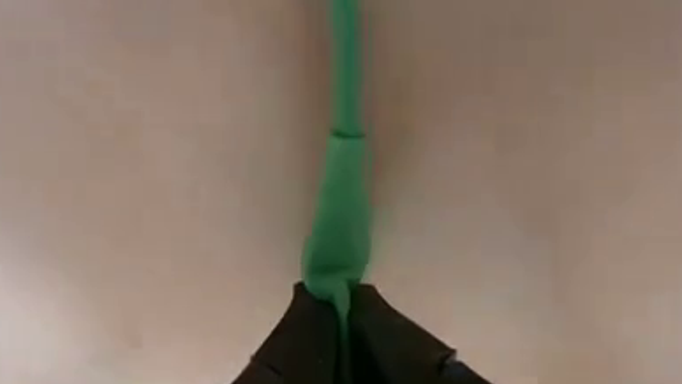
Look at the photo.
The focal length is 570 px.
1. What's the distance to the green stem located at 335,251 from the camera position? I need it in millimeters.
95 mm
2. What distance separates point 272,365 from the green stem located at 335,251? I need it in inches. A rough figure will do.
1 in
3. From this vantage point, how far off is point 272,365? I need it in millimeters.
71 mm
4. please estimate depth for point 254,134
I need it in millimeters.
81 mm
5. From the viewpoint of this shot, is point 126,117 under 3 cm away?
No
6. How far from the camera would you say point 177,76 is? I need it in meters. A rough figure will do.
0.08 m
